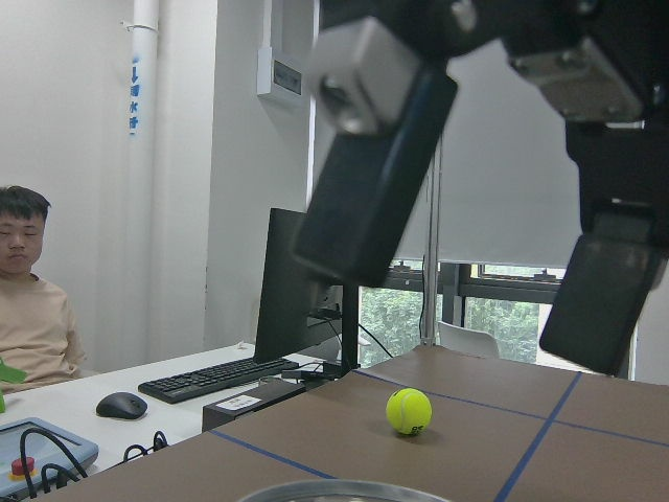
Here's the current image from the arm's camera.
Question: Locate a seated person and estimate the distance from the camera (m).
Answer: (31,303), 1.58m

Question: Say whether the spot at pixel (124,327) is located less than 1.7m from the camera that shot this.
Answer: no

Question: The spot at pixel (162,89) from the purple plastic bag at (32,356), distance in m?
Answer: purple plastic bag not visible

